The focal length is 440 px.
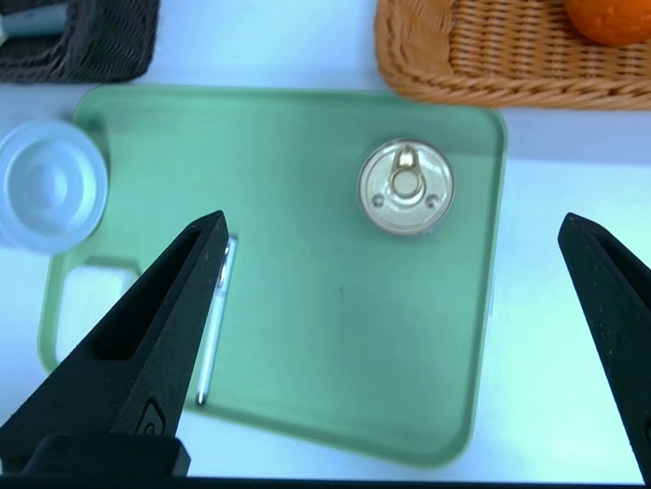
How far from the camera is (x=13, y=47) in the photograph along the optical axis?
0.461 meters

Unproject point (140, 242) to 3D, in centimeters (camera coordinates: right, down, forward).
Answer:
(-16.2, -0.1, 39.9)

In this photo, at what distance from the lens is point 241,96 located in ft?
1.278

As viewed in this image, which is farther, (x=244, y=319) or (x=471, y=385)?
(x=244, y=319)

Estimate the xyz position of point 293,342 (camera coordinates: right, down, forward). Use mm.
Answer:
(-25, 77, 351)

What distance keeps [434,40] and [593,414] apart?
279 mm

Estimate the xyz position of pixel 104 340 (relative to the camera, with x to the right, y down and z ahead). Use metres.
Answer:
(-0.042, 0.018, 0.087)

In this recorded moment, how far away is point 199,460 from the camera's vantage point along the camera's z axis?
0.357m

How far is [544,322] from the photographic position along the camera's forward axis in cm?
30.4

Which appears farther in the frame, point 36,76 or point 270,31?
point 270,31

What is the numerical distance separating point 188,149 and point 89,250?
5.12 inches

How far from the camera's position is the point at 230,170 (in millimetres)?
385

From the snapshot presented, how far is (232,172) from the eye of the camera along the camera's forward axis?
0.384m

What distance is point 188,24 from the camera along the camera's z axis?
0.433 meters

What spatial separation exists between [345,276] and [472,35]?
0.201m

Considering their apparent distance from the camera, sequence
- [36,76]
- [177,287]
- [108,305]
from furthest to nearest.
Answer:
[108,305] → [36,76] → [177,287]

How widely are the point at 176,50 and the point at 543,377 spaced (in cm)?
42.4

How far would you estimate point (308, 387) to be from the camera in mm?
342

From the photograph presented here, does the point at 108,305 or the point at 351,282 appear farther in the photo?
the point at 108,305

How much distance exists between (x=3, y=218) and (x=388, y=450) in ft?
1.093

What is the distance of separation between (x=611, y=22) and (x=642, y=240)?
146mm

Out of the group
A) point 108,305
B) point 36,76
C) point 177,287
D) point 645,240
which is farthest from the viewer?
point 108,305

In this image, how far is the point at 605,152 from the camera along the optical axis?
0.310m
